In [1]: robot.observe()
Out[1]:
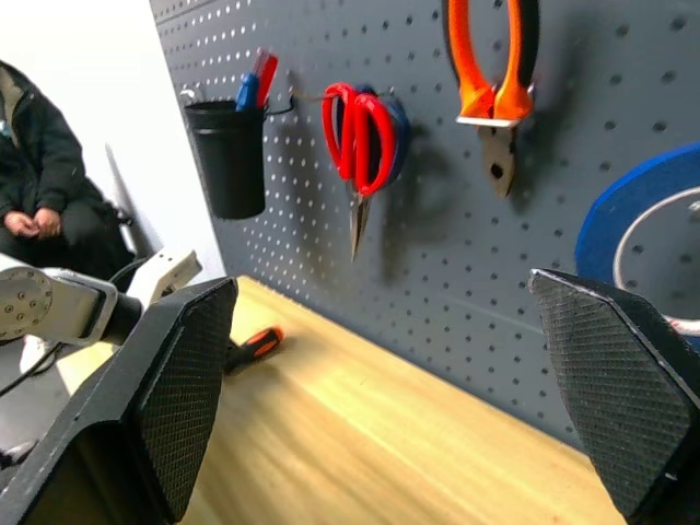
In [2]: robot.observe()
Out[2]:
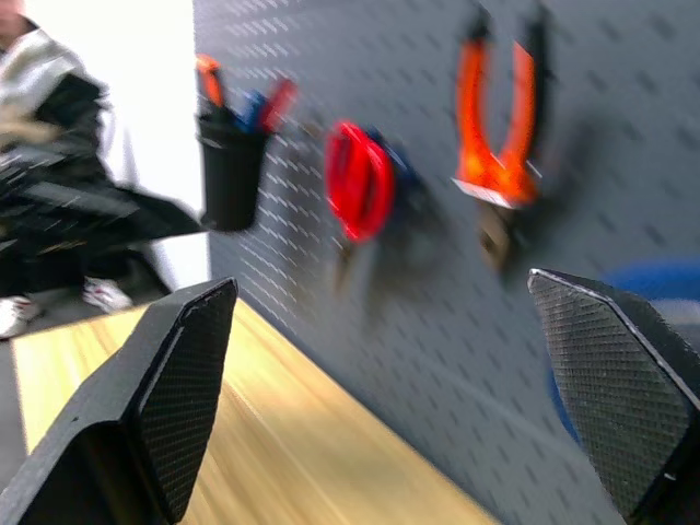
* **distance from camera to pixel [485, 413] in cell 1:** 40.7 centimetres
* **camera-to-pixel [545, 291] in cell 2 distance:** 10.0 centimetres
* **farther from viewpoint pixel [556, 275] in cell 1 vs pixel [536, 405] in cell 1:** Pixel [536, 405] in cell 1
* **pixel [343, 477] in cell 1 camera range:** 37.2 centimetres
